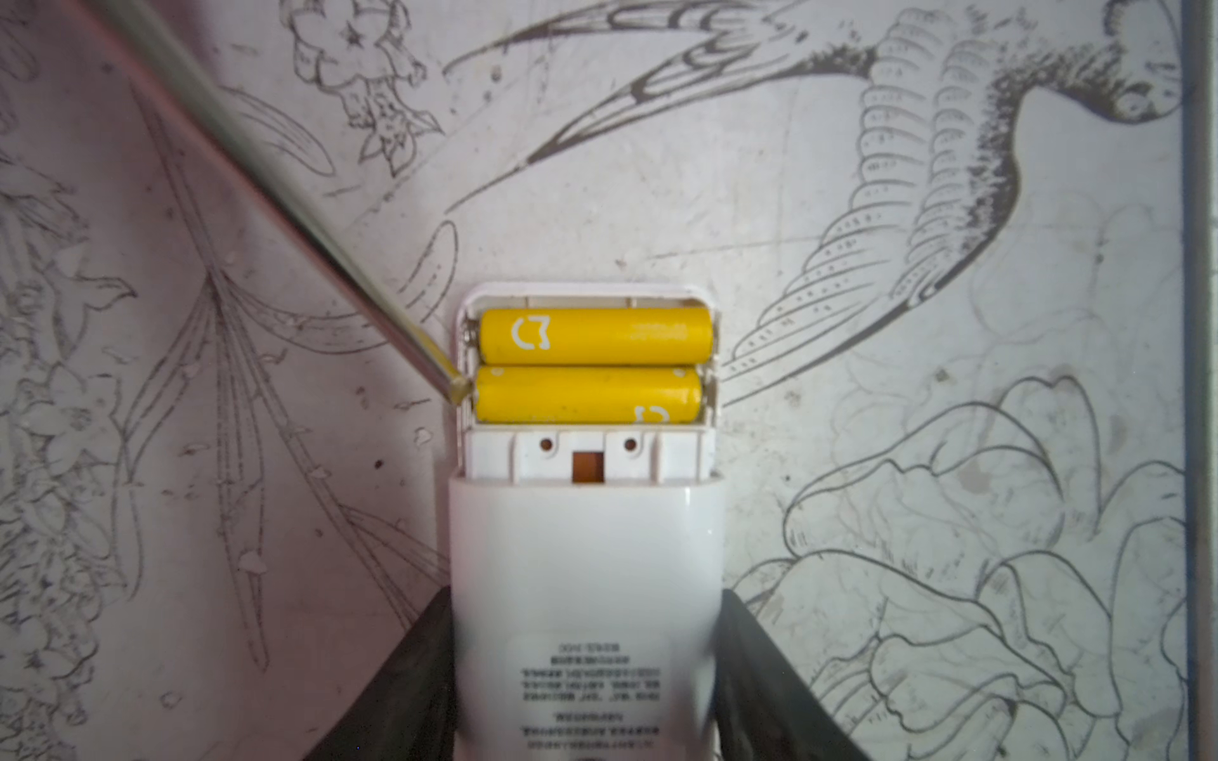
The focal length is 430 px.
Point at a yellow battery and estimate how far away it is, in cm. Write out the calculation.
Pixel: (522, 394)
Edge pixels: (476, 394), (701, 395)
Apparent size = sqrt((701 - 476)^2 + (395 - 394)^2) = 225 px
Real size: about 4.2 cm
Depth = focal length * real size / apparent size = 430 * 4.2 / 225 = 8.0 cm
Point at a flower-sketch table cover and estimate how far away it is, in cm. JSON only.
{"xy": [903, 172], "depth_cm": 9.2}
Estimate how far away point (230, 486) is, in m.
0.094
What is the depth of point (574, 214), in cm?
9.1
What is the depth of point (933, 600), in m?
0.102
